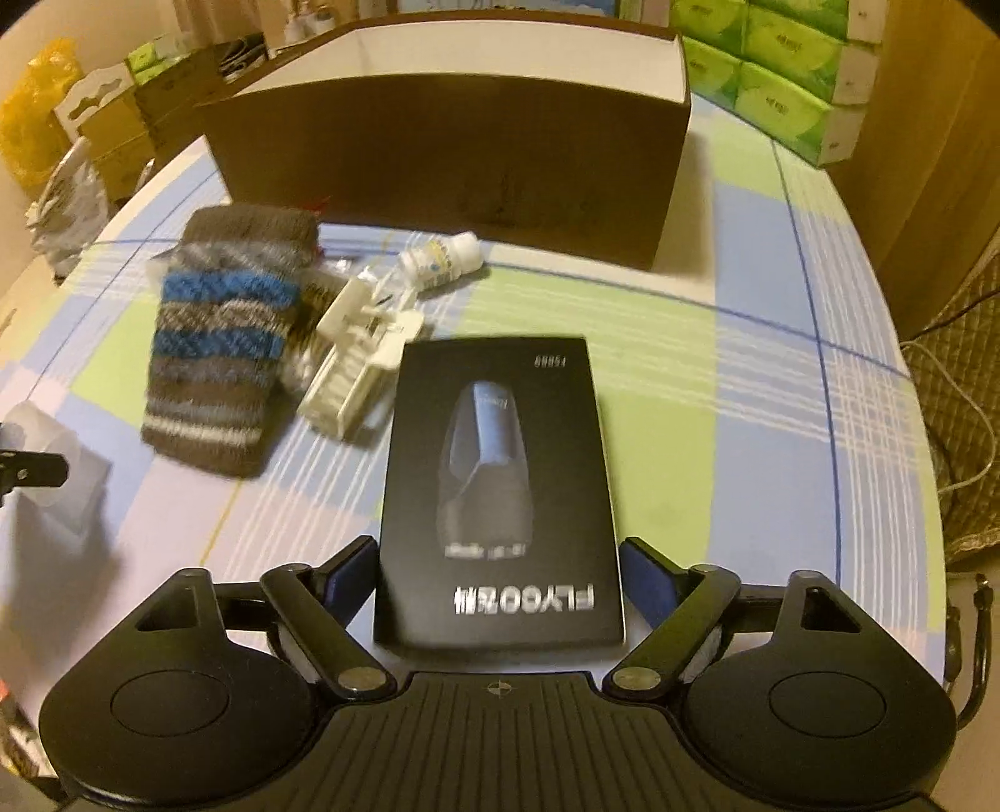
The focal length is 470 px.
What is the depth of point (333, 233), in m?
0.313
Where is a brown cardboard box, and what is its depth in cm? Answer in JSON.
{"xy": [404, 122], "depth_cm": 22.7}
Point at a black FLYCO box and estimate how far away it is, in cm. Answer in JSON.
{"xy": [498, 551], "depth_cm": 13.0}
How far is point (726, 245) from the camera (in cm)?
29.2
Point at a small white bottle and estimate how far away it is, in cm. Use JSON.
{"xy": [435, 263], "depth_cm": 26.0}
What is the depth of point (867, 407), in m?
0.223
